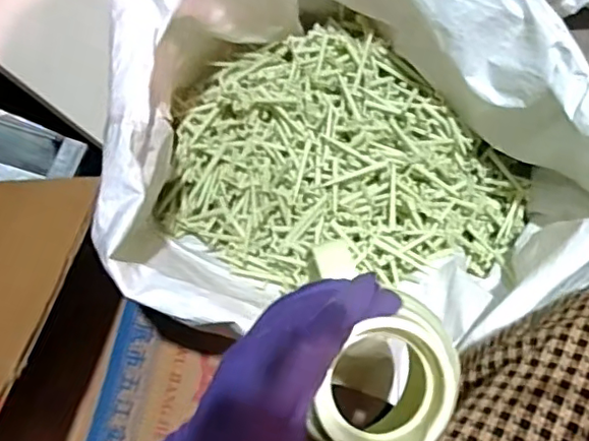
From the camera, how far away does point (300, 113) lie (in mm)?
875

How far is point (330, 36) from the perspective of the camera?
3.039ft

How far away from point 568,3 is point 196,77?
730 millimetres

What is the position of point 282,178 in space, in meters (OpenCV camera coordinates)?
(-0.012, -0.060, 0.868)

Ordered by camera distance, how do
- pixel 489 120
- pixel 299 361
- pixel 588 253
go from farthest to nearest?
pixel 489 120, pixel 588 253, pixel 299 361

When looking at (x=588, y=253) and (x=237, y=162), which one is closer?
(x=588, y=253)

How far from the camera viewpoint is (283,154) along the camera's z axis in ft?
2.868

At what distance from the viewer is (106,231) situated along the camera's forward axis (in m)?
0.664

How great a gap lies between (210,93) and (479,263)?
0.512 meters

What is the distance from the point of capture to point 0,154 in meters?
0.978

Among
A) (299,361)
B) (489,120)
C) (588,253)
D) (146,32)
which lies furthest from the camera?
(489,120)

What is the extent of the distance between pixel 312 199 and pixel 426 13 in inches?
11.73

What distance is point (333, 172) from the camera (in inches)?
33.68

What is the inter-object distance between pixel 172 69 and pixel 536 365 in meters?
0.727

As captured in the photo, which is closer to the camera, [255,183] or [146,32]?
[146,32]

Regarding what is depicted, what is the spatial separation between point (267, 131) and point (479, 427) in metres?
0.624

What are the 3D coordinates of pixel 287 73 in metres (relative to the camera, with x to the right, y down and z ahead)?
(-0.004, -0.226, 0.930)

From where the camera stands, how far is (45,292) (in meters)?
0.651

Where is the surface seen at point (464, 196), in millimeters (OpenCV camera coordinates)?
(253, -35, 833)

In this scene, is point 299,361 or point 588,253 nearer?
point 299,361

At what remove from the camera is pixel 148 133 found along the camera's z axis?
27.64 inches

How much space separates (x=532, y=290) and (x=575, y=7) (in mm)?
764

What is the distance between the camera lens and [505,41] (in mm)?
731
